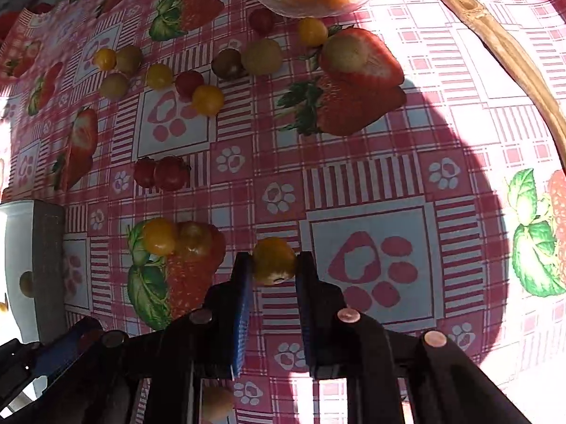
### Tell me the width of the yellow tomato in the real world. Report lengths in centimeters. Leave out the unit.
2

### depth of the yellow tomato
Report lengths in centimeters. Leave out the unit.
12

